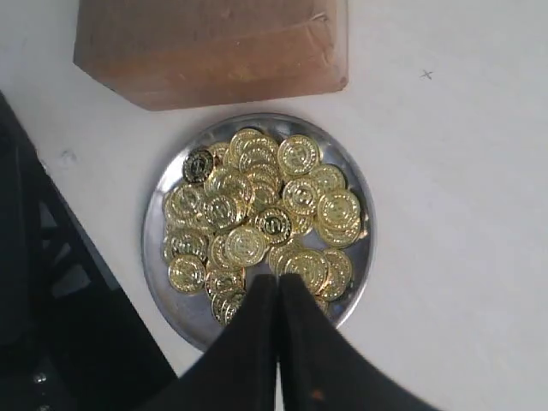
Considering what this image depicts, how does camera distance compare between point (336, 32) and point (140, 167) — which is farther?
point (140, 167)

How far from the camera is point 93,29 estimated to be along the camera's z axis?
0.315 m

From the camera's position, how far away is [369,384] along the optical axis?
67 mm

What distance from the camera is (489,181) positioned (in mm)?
311

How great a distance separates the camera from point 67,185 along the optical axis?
424mm

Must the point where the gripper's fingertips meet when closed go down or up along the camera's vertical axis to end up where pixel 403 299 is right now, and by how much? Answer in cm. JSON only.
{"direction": "down", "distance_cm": 4.7}

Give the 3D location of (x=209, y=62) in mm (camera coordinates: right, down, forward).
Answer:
(-46, -91, 304)

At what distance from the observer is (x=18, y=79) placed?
0.469 metres

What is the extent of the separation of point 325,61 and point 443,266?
0.170m

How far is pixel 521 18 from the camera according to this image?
1.089ft

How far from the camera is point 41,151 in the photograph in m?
0.442

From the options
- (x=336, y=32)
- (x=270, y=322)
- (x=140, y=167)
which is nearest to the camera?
(x=270, y=322)

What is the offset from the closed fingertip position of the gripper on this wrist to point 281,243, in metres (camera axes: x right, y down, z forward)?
(0.005, 0.010, 0.212)

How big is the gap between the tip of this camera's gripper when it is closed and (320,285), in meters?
0.197

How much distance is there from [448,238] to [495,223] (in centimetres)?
3.3

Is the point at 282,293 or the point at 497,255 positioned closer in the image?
the point at 282,293

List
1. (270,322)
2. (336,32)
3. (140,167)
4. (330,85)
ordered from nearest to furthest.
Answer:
(270,322), (336,32), (330,85), (140,167)

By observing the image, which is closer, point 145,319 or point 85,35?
point 85,35

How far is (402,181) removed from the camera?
1.070 ft

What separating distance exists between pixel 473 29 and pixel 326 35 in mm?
148

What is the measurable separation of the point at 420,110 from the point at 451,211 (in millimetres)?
84

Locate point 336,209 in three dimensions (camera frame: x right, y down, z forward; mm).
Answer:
(48, 16, 320)

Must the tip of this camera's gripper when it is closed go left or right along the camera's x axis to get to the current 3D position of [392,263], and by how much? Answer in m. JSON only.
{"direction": "right", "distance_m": 0.088}

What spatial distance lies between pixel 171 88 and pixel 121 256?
0.160 metres

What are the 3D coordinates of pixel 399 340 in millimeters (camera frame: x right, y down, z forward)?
(91, 110, 307)

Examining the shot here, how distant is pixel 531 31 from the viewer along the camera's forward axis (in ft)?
1.075

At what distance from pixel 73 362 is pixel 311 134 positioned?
0.972ft
